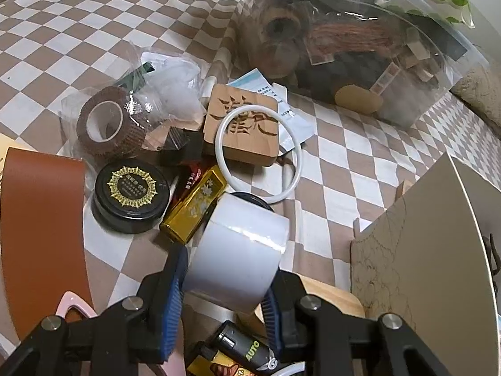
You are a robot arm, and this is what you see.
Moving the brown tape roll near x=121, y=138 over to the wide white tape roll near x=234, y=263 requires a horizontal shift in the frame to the right.
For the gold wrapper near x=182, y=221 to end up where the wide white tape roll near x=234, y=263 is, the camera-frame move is 2.7 cm right, 0.3 cm down and 7.6 cm back.
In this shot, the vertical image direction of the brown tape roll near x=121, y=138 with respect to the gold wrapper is up.
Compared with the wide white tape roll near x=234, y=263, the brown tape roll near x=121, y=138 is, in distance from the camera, farther.
